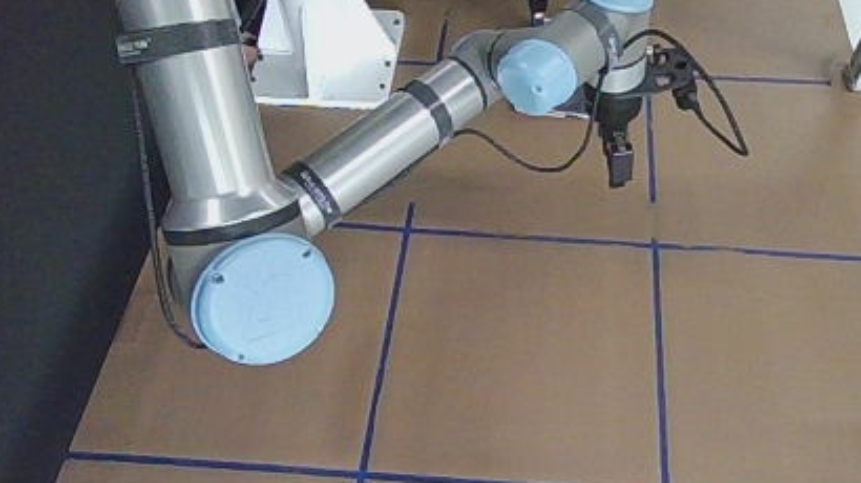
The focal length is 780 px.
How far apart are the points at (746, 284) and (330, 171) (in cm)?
68.4
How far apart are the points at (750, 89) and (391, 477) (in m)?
0.96
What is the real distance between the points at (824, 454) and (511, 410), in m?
0.42
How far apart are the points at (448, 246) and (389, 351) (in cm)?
20.4
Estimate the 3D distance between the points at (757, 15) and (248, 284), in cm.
129.1
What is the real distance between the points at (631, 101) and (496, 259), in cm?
38.0
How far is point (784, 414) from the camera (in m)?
1.07
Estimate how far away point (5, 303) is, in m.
1.02
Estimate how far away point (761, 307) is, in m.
1.18
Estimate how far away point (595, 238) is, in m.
1.25
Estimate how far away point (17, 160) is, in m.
1.01
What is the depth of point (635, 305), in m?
1.18
